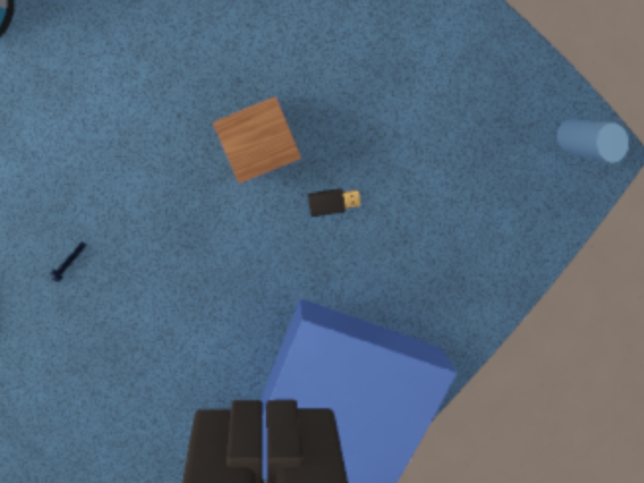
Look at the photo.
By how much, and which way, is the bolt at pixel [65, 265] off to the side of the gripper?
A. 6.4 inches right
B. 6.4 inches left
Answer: B. 6.4 inches left
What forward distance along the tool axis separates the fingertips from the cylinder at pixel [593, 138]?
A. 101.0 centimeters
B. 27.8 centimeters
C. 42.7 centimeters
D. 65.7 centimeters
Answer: B. 27.8 centimeters
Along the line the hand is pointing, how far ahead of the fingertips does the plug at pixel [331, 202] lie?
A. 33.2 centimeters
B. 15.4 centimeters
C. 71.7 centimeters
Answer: A. 33.2 centimeters
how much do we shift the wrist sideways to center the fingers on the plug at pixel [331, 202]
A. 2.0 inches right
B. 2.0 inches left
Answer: A. 2.0 inches right
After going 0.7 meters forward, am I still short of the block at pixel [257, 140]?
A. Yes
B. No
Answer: B. No
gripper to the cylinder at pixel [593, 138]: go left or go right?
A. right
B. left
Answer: A. right
